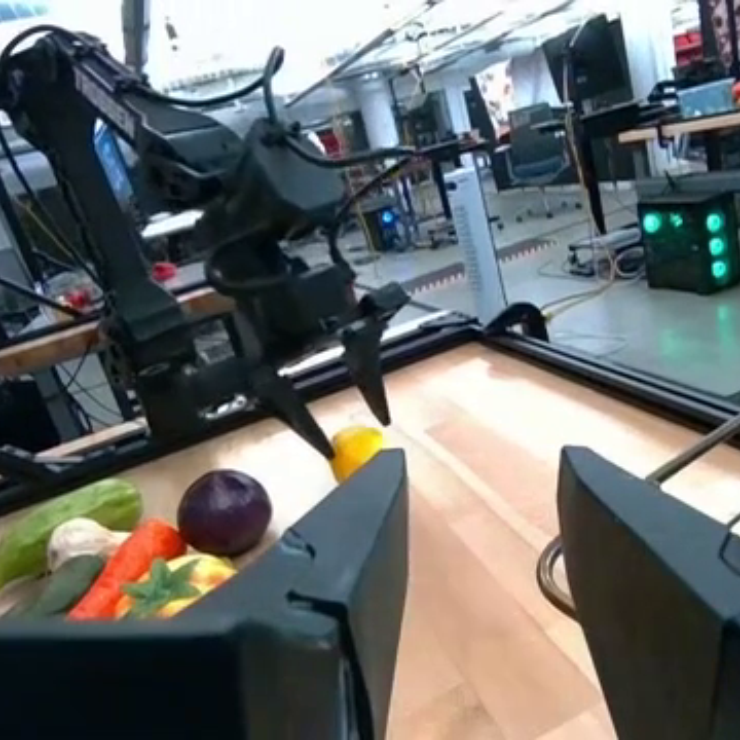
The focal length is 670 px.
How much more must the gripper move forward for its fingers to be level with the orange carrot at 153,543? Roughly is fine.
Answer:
31 cm
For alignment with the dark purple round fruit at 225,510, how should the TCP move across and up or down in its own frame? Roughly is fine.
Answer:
Left by 14 cm / down by 21 cm
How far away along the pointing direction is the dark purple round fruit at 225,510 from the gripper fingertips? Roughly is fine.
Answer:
32 cm
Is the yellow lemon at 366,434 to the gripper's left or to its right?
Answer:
Left
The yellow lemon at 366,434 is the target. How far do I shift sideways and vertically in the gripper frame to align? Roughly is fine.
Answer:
Left by 5 cm / down by 17 cm
